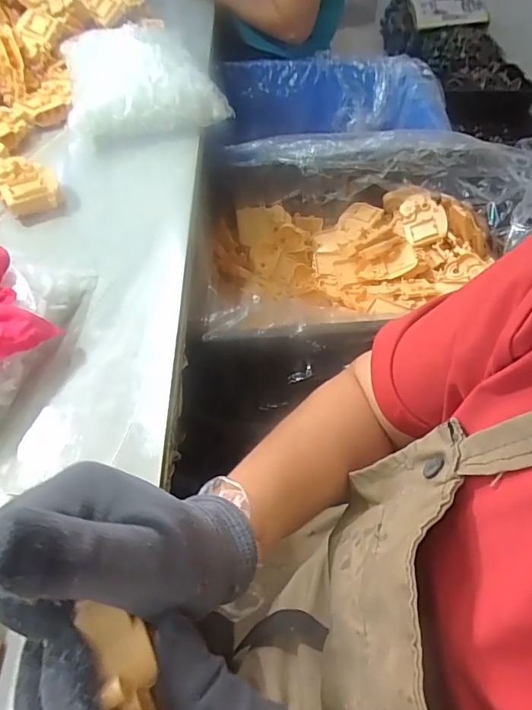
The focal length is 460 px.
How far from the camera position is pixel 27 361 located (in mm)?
425

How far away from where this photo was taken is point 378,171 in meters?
0.775

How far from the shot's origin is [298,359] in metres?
0.560

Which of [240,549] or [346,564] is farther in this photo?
[346,564]

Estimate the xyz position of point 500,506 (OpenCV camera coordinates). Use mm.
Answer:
(98, 64, 194)

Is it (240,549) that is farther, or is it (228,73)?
(228,73)

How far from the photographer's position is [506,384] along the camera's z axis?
21.2cm

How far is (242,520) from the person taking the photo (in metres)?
0.224

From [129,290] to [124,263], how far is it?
0.161ft

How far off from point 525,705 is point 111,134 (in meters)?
0.725

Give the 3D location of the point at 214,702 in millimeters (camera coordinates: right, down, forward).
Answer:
(-18, 122, 163)

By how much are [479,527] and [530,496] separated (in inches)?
0.98

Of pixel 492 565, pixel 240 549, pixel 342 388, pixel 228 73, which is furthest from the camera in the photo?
pixel 228 73

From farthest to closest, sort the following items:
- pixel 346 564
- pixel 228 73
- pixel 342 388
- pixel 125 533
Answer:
pixel 228 73
pixel 342 388
pixel 346 564
pixel 125 533

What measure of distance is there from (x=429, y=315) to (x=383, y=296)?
39.1 centimetres

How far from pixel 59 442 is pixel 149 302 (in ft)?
0.545

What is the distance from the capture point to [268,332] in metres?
0.533

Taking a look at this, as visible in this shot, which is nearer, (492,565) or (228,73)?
(492,565)

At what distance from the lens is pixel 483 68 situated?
7.710ft

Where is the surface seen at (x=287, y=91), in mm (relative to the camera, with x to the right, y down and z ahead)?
(51, -617, 1083)

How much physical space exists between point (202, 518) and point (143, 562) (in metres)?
0.051

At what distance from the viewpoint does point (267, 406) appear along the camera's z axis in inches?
24.64

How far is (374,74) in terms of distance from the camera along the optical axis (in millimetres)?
1047
